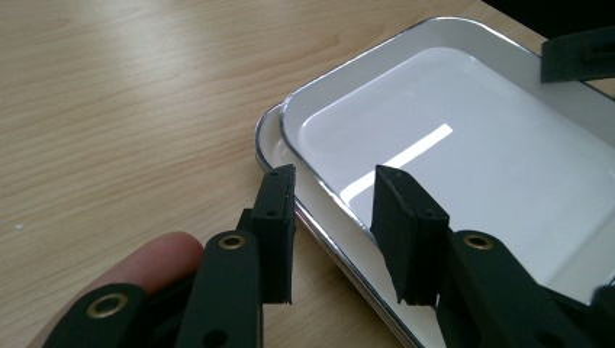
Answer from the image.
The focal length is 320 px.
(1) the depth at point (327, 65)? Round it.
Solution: 24 centimetres
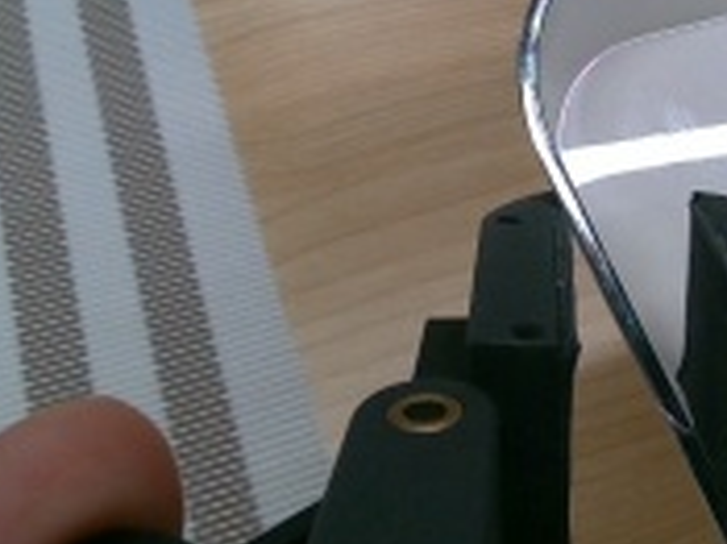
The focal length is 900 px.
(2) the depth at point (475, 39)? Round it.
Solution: 23 centimetres
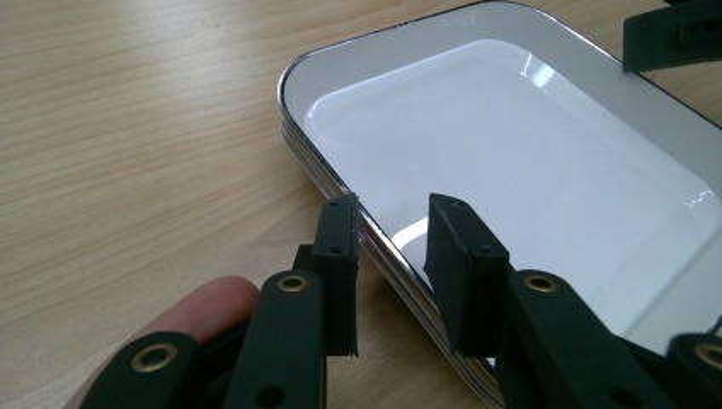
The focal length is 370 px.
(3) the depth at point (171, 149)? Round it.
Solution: 15 centimetres
